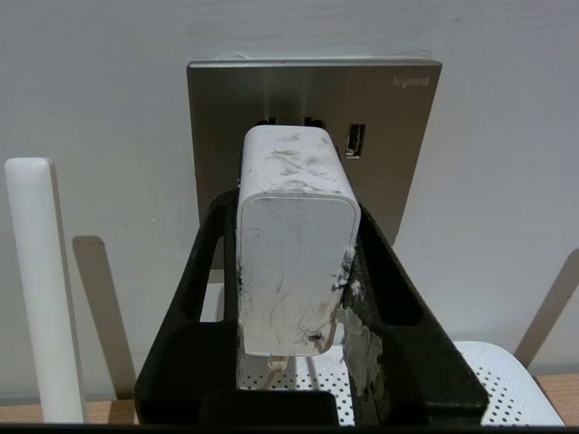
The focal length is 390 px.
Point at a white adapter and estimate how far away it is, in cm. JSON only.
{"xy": [298, 217], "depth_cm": 10.0}
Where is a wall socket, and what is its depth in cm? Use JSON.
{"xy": [365, 98], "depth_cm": 14.2}
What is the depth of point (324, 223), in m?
0.10
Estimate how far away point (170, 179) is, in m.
0.16
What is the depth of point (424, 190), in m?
0.17
